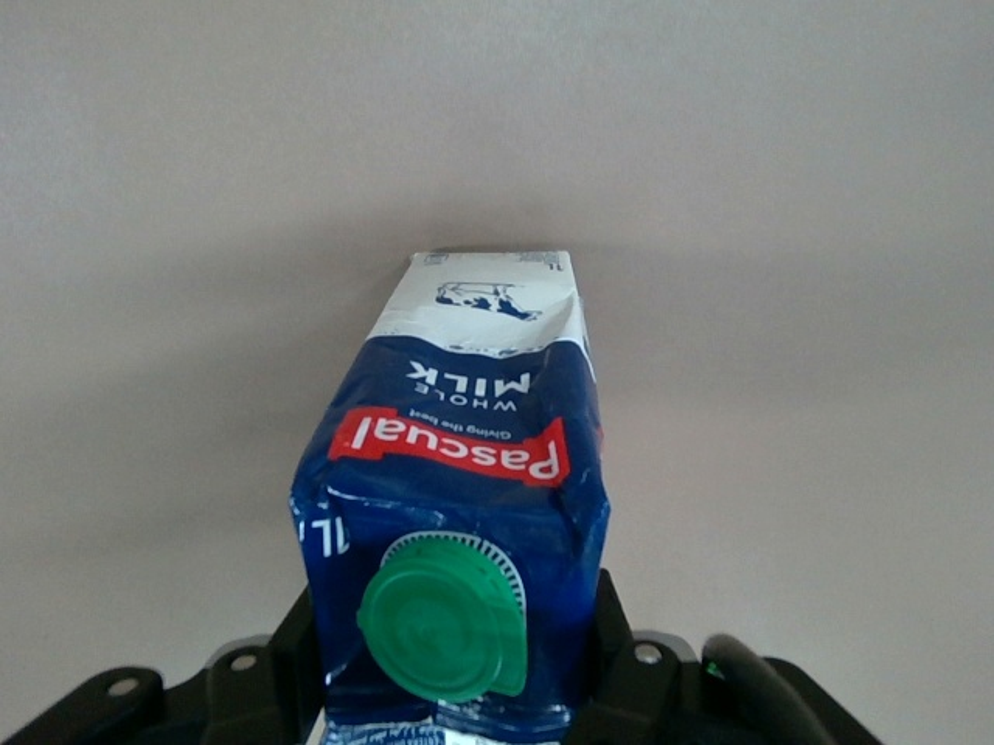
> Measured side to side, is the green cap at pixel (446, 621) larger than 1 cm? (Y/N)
Y.
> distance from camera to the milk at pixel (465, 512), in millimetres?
110 mm.
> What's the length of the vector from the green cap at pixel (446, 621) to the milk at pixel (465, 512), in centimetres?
2.1 cm.
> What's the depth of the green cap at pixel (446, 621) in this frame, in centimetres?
11.1 cm.
